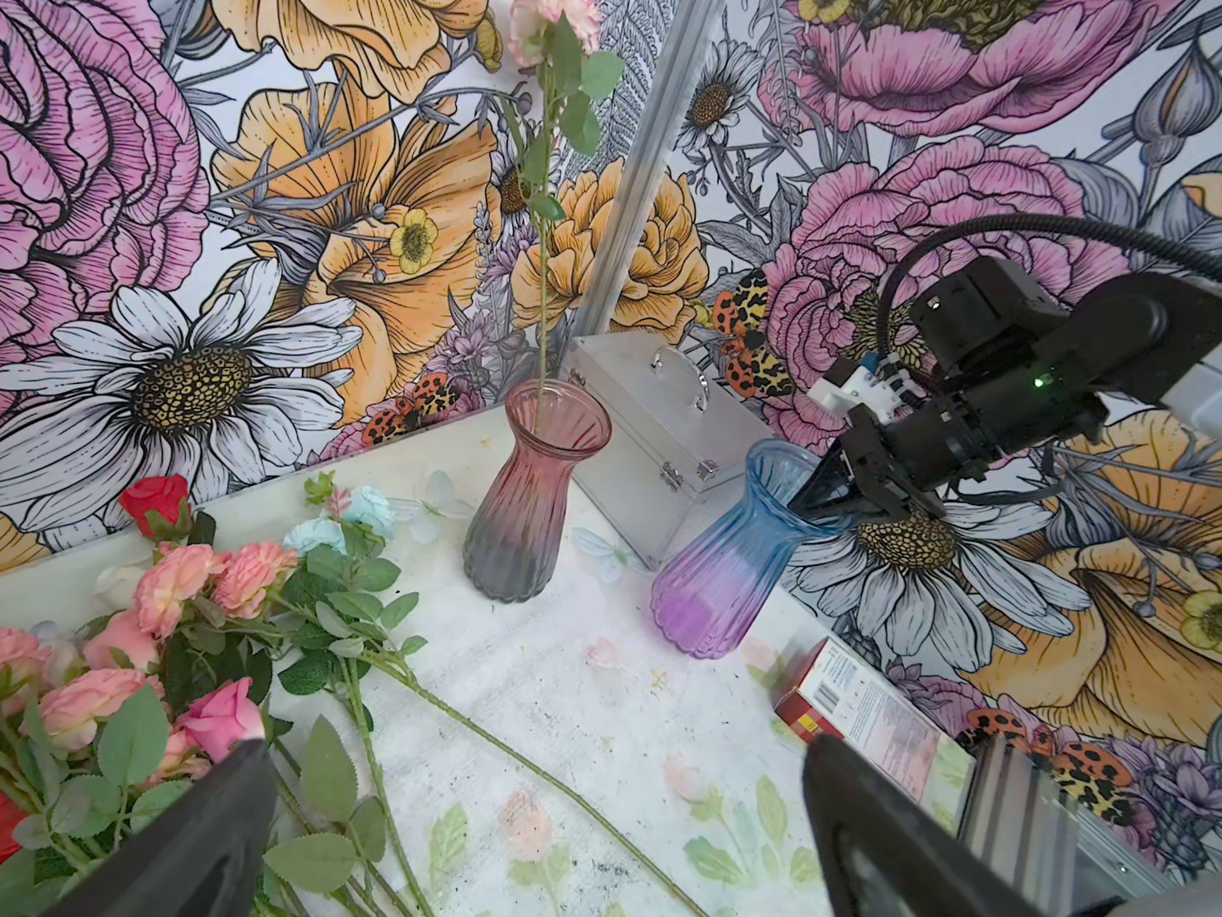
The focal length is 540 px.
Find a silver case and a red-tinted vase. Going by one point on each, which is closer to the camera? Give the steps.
Silver case: pixel (661, 482), depth ≈ 64.0 cm
Red-tinted vase: pixel (559, 422), depth ≈ 50.8 cm
Depths: 50.8 < 64.0
Closer: red-tinted vase
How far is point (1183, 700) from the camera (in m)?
0.530
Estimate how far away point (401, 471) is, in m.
0.693
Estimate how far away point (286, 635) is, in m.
0.457
